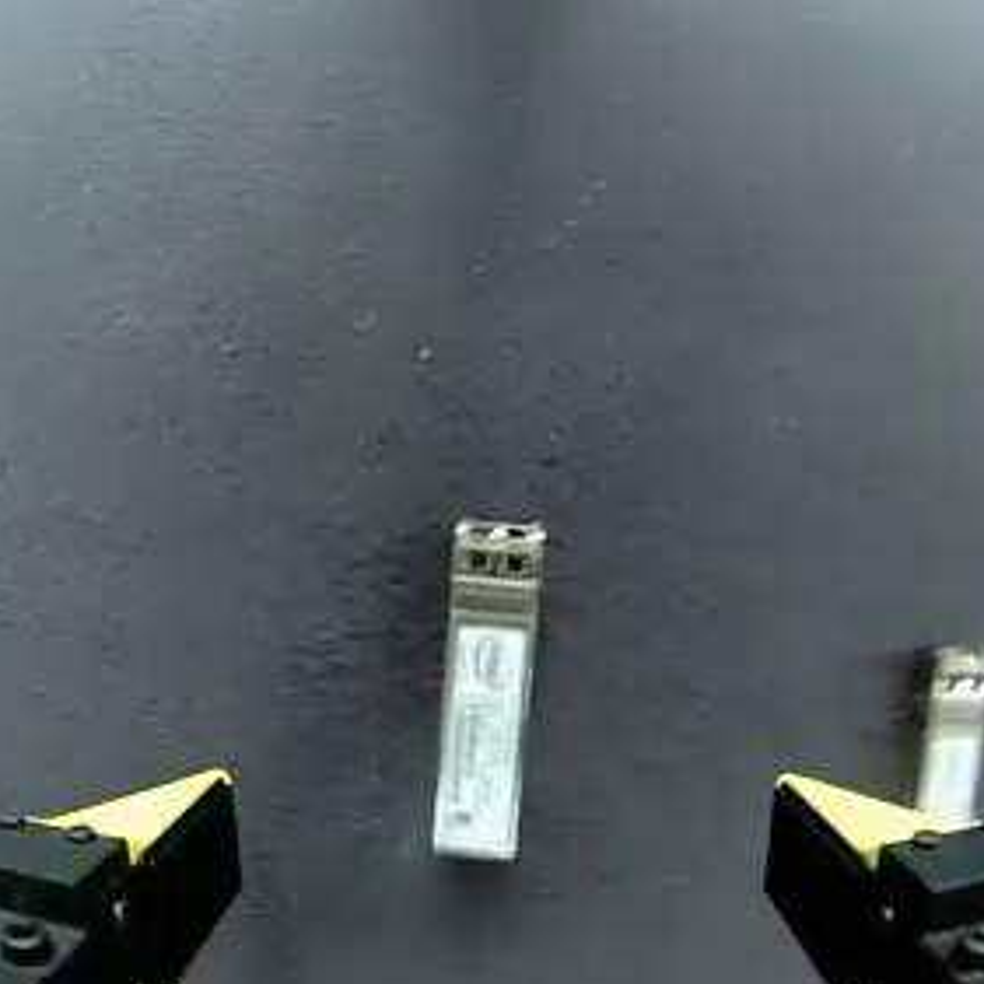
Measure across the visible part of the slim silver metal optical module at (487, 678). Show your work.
Real size ≈ 5.8 cm
Endpoints: (474, 855), (500, 523)
Apparent size = √((500 - 474)² + (855 - 523)²) = 333 px
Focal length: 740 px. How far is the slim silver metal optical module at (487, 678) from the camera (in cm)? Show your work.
Depth = focal length · real size / apparent size = 740 · 5.8 / 333 = 12.9 cm
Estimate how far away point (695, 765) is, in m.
0.124
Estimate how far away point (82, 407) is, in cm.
13.1
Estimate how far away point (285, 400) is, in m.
0.132
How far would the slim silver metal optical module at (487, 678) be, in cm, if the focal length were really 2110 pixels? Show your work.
Depth = focal length · real size / apparent size = 2110 · 5.8 / 333 = 36.8 cm
